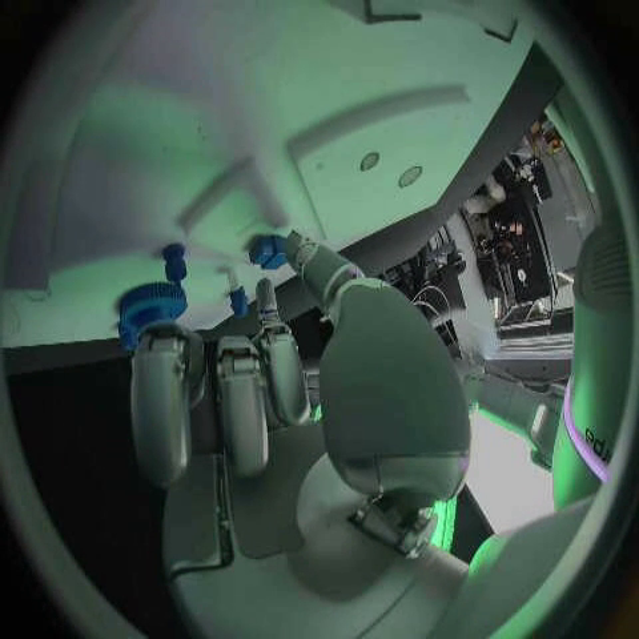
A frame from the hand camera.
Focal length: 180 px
Quick one: depth of point (398,152)? (in mm)
=> Roughly 84 mm
Quick one: depth of point (408,136)? (in mm)
=> Roughly 73 mm
Quick one: depth of point (173,308)? (in mm)
=> Roughly 123 mm
Quick one: depth of point (310,222)? (in mm)
=> Roughly 133 mm
Quick one: depth of point (413,140)? (in mm)
=> Roughly 76 mm
